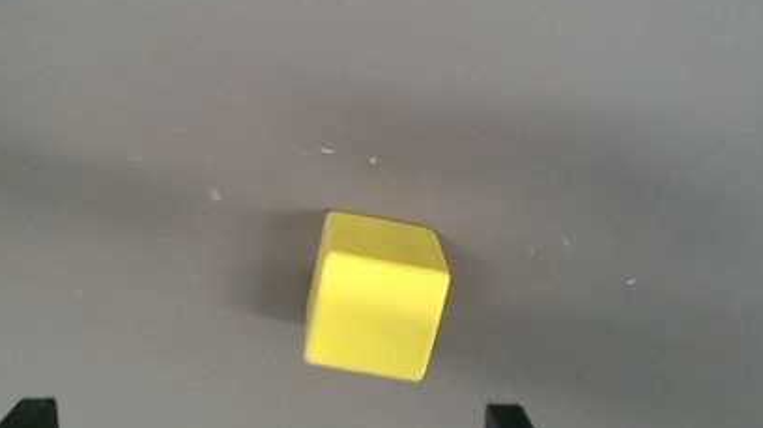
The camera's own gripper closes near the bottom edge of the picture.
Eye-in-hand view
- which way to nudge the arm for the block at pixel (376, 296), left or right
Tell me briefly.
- It's right for the block at pixel (376, 296).
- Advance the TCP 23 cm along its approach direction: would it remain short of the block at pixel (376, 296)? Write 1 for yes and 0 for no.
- 0
